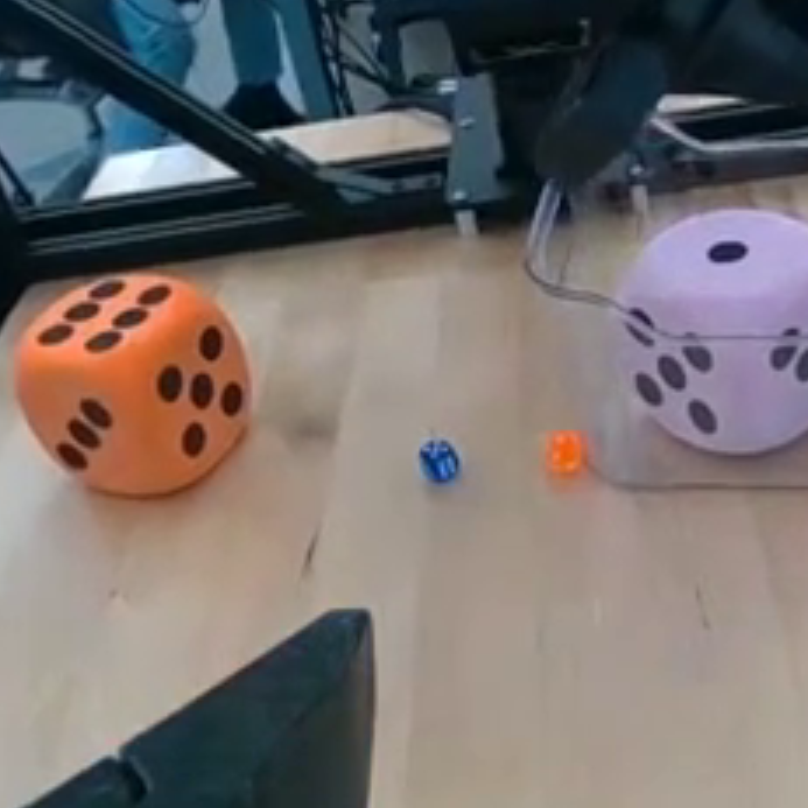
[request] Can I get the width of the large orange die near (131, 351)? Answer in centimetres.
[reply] 10.4
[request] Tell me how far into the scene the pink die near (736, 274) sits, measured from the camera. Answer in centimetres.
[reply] 47.1
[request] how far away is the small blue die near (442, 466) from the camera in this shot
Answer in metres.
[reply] 0.527
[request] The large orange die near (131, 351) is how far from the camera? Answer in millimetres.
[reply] 506
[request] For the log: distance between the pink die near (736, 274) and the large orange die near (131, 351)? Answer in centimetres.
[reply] 26.7
